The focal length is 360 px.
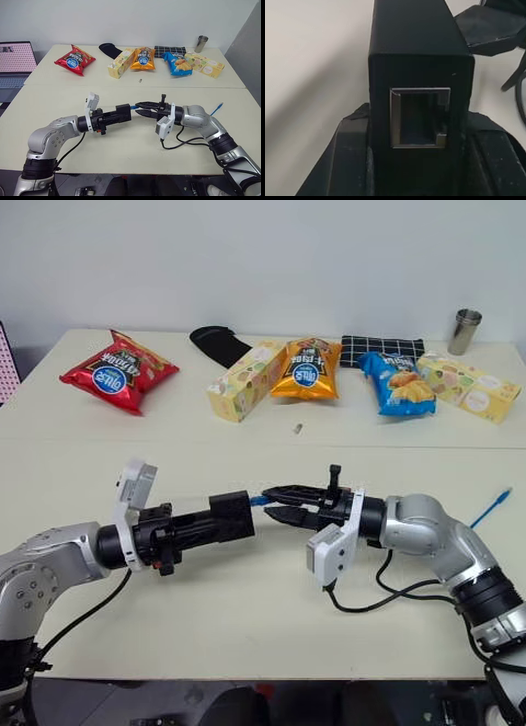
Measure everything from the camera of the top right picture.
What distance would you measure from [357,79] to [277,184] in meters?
0.114

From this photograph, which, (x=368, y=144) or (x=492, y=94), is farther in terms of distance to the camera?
(x=492, y=94)

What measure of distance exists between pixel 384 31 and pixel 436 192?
0.122 feet

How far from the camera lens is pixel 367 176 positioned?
2.62 inches

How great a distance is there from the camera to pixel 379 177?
77 millimetres

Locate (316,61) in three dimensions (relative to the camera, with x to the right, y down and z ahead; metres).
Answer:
(-0.058, -0.026, 0.257)

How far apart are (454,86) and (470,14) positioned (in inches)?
3.88

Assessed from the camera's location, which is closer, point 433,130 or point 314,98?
point 433,130

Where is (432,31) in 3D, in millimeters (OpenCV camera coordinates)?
(8, -15, 81)

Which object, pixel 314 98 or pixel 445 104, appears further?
pixel 314 98

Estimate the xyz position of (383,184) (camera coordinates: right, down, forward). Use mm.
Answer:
(-3, 19, 78)

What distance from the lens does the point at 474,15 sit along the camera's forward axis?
15.9 cm

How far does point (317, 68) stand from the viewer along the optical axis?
253mm

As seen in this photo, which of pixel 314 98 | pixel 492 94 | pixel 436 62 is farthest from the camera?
pixel 492 94

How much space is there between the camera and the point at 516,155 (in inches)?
2.83

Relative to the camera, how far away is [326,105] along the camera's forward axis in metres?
0.233

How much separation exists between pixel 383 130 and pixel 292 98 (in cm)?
16.1

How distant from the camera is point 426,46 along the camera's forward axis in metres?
0.073

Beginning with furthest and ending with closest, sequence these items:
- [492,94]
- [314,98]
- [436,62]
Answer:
[492,94]
[314,98]
[436,62]

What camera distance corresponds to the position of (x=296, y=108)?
0.710 ft

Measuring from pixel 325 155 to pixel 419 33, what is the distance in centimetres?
3.4

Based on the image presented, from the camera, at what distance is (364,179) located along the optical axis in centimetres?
6.5
